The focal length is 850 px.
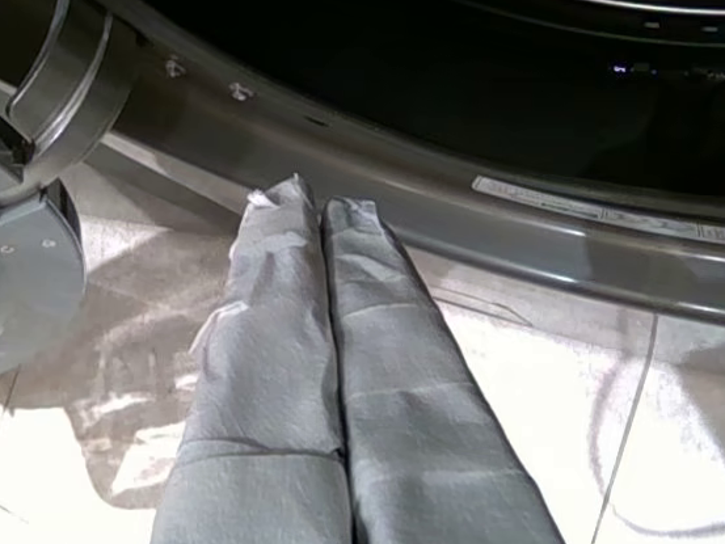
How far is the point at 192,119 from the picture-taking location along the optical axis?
1.437 ft

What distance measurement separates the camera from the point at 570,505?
0.702 meters

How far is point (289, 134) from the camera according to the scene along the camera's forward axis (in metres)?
0.450

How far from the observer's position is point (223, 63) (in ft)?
1.194

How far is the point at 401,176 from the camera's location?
1.480 ft

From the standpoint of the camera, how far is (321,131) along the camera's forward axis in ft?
1.457

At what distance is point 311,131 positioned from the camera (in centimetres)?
44.7

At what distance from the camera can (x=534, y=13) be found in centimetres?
41.0

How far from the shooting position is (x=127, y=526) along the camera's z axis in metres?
0.883
